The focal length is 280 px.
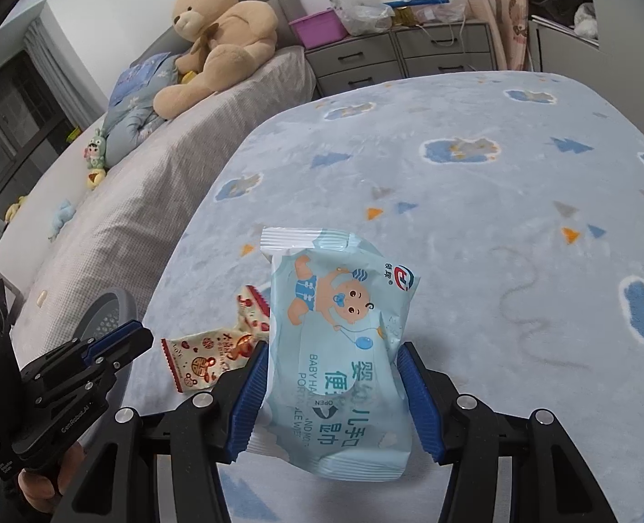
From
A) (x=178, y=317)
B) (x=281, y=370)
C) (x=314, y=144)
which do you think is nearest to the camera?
(x=281, y=370)

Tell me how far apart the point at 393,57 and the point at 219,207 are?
1.257 metres

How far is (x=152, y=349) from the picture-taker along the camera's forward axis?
250 mm

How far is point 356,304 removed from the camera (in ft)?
0.352

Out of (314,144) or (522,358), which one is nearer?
(522,358)

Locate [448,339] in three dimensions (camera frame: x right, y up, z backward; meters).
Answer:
(0.076, -0.046, -0.150)

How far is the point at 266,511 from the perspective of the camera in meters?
0.121

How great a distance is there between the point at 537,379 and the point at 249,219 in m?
0.307

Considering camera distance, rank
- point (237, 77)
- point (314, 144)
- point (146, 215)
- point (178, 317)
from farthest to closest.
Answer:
point (237, 77) > point (146, 215) > point (314, 144) > point (178, 317)

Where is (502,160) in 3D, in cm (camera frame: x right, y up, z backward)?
(17.4, 10.2, -21.9)

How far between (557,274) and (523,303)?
3.7cm

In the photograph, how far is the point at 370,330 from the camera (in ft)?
0.339

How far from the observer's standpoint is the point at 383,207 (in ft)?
0.787

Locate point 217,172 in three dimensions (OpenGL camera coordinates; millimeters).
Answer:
(-300, 257, -732)

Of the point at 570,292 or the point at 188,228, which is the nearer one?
the point at 570,292

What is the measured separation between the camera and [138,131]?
3.882 feet

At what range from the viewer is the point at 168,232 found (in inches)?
23.25

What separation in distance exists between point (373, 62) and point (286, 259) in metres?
1.434

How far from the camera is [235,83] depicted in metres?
0.883

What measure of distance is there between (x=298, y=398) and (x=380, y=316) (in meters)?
0.045

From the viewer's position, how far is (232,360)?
0.609 feet

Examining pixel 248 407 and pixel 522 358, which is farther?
pixel 522 358

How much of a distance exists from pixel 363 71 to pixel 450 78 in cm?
102.2
